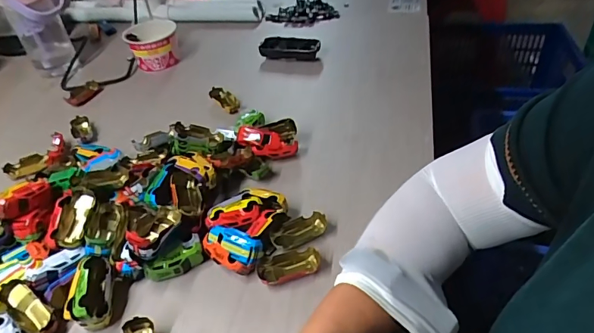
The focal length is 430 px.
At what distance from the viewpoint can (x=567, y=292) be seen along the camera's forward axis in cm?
22.7

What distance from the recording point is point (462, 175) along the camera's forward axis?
14.97 inches

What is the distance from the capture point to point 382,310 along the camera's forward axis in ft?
1.04

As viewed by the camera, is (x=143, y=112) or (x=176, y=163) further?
(x=143, y=112)

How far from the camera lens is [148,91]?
72.0 centimetres

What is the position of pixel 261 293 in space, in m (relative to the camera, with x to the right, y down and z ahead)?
(-0.036, 0.128, 0.432)

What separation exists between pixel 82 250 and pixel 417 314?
356 mm

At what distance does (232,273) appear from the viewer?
1.462 ft

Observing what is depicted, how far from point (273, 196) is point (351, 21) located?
0.45 meters

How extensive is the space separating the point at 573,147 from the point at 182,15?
2.502ft

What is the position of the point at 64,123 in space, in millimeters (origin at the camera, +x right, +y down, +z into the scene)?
(-364, -67, 673)

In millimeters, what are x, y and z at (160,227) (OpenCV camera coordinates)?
(-144, 64, 452)

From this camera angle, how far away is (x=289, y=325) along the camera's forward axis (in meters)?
0.41

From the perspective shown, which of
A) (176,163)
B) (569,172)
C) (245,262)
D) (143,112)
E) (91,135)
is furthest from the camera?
(143,112)

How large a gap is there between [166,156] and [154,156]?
0.054 ft

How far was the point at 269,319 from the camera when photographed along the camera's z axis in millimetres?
416

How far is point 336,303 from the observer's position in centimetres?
31.5

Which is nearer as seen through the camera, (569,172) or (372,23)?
(569,172)

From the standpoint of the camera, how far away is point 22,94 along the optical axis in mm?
733

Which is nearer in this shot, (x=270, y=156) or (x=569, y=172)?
(x=569, y=172)

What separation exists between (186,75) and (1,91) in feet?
1.11

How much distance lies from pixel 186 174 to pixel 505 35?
86.1 centimetres

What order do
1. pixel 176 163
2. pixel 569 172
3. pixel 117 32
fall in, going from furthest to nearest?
pixel 117 32 > pixel 176 163 > pixel 569 172
